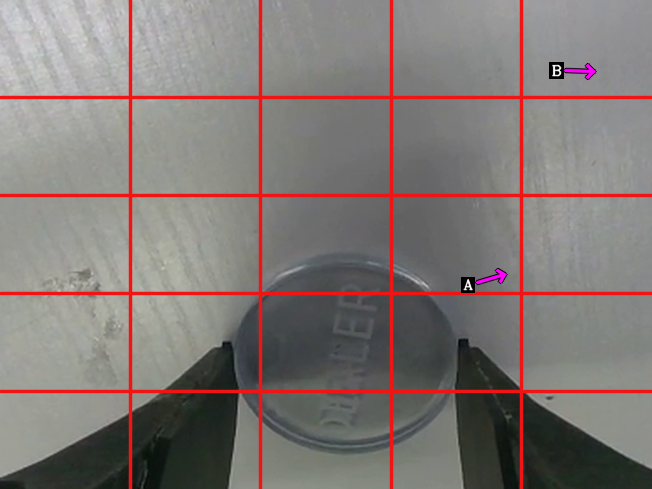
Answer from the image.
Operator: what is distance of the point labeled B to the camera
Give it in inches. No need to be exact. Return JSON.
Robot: {"estimate_in": 5}
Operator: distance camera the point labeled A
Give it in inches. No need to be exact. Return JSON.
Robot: {"estimate_in": 6}
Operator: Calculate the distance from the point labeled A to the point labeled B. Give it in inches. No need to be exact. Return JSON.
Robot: {"estimate_in": 2}
